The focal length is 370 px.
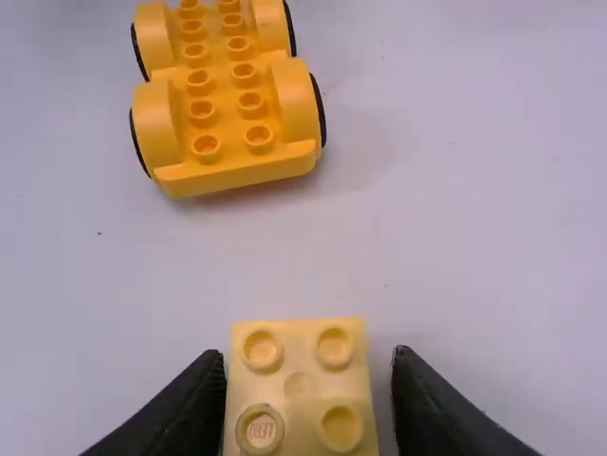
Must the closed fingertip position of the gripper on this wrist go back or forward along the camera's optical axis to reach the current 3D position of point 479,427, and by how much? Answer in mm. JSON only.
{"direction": "back", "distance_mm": 38}

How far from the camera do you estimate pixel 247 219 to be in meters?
0.127

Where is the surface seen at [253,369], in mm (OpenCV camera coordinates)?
(-11, 30, 82)

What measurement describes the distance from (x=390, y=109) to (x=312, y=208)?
58 mm

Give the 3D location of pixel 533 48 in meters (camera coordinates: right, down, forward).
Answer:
(0.105, -0.084, 0.169)

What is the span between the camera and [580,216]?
124 mm

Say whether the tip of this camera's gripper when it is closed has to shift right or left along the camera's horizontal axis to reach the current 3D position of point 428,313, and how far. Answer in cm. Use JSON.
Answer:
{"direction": "right", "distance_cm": 3.6}

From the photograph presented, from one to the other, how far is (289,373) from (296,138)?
0.069 meters

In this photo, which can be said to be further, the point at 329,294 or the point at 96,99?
the point at 96,99

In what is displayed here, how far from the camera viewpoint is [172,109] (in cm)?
11.3

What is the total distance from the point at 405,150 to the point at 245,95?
6.2 cm

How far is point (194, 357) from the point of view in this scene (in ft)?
0.342

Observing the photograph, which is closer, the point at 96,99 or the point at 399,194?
the point at 399,194

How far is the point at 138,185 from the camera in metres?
0.135

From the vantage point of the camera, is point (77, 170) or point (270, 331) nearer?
point (270, 331)

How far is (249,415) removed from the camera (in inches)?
3.03

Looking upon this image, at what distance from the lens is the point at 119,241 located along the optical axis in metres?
0.124

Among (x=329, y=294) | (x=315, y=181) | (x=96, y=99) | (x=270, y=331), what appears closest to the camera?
(x=270, y=331)

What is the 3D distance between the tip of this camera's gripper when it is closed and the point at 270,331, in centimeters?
1.7

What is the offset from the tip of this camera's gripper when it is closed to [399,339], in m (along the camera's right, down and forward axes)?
(0.026, -0.004, 0.011)

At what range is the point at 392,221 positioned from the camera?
12.5cm

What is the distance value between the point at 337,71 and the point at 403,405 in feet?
0.448

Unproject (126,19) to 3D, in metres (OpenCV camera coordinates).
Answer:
(-0.091, -0.109, 0.189)

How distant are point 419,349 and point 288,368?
4.2 cm

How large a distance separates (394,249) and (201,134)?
71mm

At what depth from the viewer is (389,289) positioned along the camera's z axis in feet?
0.371

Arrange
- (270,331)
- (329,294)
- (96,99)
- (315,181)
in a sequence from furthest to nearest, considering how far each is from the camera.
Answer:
(96,99) → (315,181) → (329,294) → (270,331)
